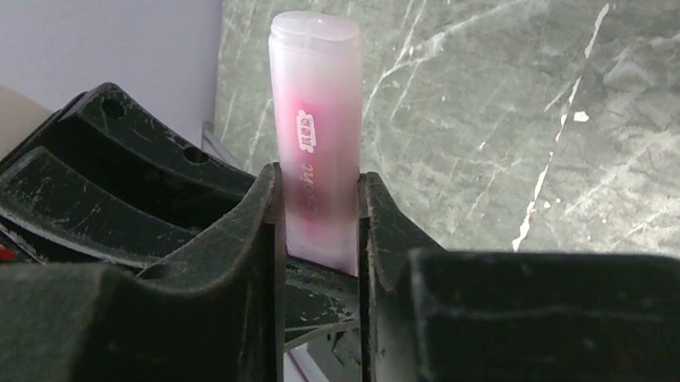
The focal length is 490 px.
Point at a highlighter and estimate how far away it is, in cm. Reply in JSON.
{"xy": [315, 50], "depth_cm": 11.9}
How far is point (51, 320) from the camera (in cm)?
3.7
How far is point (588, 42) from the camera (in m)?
0.274
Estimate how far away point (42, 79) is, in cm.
59.7
